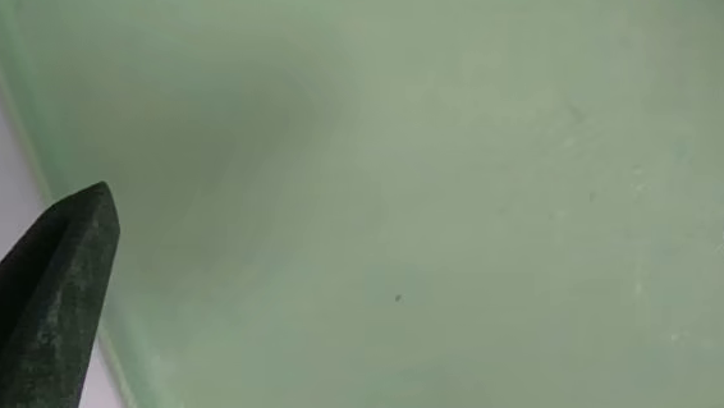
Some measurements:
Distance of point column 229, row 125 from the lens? 256 millimetres
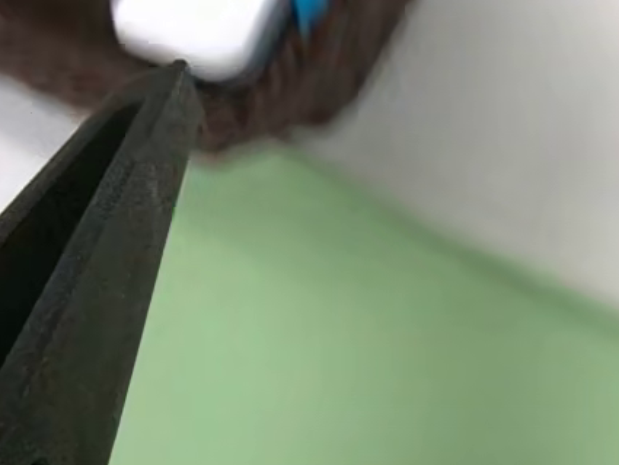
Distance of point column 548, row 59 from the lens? 365 millimetres
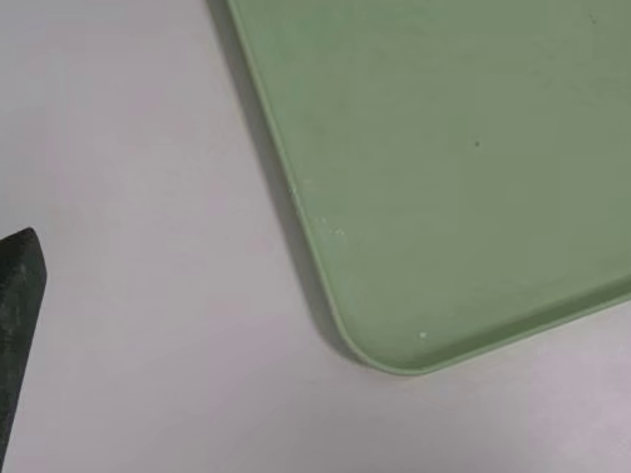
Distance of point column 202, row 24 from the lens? 354 millimetres
